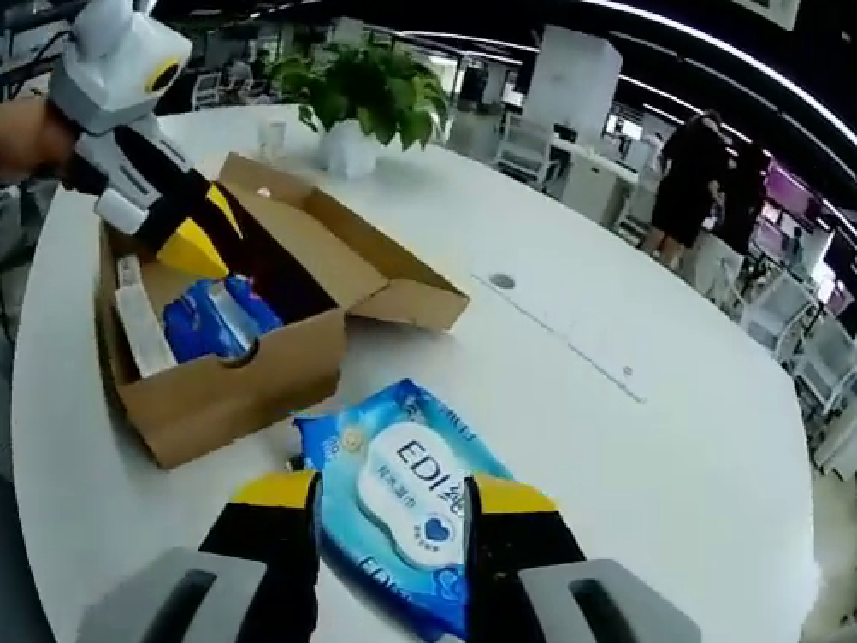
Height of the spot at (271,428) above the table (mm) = 0
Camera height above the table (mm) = 239
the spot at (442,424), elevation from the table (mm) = 36
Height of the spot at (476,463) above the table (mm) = 36
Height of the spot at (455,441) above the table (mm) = 35
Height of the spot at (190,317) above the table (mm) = 41
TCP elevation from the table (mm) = 122
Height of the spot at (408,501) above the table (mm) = 34
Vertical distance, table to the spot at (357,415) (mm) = 42
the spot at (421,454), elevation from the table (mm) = 34
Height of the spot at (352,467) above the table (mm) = 31
